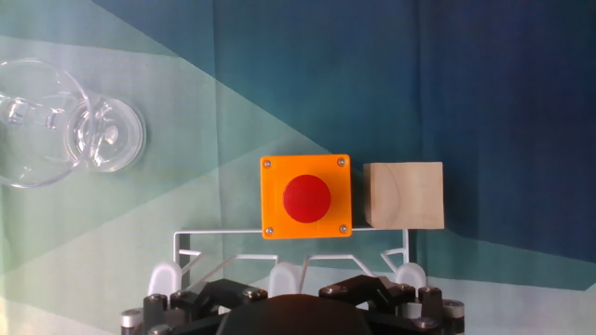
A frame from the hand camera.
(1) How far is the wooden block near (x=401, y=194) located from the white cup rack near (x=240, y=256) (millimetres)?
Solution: About 172 millimetres.
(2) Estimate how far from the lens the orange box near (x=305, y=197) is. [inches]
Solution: About 13.5 inches.
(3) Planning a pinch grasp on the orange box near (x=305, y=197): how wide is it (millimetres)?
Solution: About 76 millimetres.
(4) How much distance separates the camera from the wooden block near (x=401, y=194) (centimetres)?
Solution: About 37.4 centimetres.
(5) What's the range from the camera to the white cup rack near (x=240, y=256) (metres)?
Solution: About 0.424 metres.
